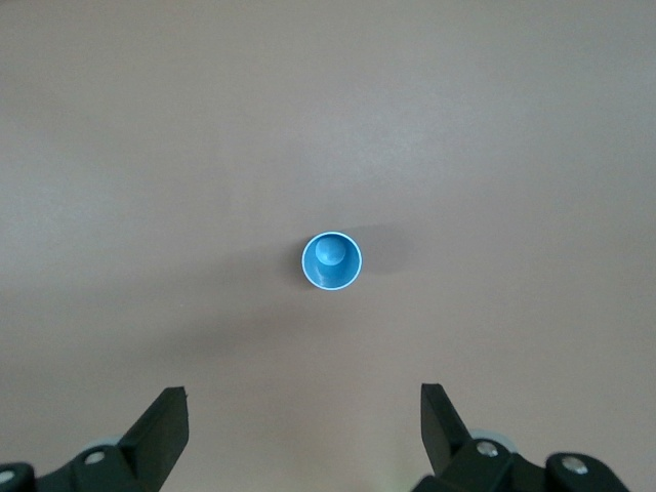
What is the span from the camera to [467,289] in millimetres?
630

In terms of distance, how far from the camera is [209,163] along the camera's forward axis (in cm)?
60.4

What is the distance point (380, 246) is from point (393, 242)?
0.020 meters

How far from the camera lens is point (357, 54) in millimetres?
579

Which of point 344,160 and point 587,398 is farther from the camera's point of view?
point 587,398

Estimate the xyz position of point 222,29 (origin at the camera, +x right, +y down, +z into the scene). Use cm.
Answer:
(-15.7, -31.9, 57.5)

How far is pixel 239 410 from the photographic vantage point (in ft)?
2.165

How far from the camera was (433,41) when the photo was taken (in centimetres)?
57.5

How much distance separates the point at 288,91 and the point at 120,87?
25.2 cm

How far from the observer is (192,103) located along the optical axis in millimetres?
590

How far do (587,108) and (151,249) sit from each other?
702 millimetres

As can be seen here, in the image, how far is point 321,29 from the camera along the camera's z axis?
0.574m

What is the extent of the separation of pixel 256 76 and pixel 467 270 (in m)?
0.437

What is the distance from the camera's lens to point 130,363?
0.649 m

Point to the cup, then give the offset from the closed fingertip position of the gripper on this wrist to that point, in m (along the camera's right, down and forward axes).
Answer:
[331, 260], offset (0.012, -0.039, 0.459)

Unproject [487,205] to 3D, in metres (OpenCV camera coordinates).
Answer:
(0.242, -0.065, 0.610)

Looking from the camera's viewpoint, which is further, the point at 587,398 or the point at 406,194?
the point at 587,398
